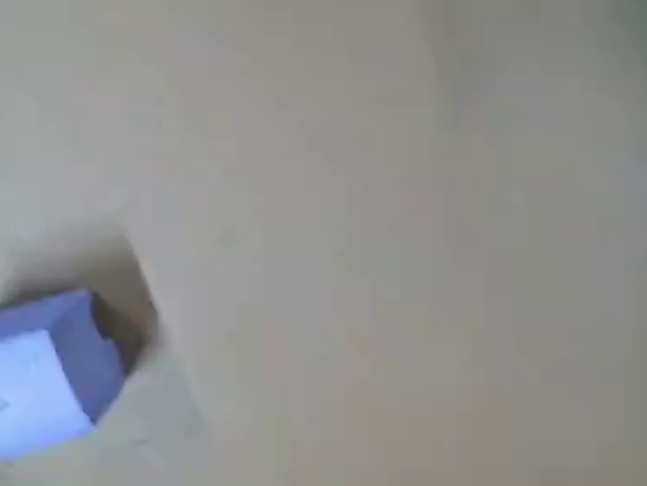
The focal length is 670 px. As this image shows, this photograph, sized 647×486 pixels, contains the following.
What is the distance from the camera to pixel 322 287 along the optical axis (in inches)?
14.22

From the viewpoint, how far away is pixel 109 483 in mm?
392

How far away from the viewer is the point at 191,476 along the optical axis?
39.1cm

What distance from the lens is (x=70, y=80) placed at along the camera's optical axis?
0.332m

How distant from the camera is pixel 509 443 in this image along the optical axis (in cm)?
38.8

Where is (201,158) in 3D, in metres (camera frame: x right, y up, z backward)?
(-0.062, 0.043, -0.342)

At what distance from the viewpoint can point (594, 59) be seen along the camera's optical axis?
33.2 centimetres

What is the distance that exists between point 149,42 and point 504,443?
293 mm

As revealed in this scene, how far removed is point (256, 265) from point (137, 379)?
0.317 feet

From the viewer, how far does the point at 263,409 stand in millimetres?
380

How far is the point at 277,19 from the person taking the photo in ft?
1.068

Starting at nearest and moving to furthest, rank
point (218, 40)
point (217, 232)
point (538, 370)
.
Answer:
1. point (218, 40)
2. point (217, 232)
3. point (538, 370)

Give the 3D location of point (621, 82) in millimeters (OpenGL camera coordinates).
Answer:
(148, 79, -335)

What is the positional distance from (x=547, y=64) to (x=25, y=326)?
0.281 meters

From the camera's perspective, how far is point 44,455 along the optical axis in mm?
386

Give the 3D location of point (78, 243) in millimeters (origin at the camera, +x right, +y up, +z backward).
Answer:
(-129, 0, -353)

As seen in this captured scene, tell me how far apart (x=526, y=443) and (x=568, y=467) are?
1.24 inches

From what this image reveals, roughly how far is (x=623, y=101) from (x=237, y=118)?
193 mm

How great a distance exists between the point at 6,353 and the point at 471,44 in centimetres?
26.2

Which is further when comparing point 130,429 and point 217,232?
point 130,429

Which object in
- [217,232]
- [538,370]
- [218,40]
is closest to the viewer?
[218,40]

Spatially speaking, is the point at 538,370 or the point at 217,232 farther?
the point at 538,370
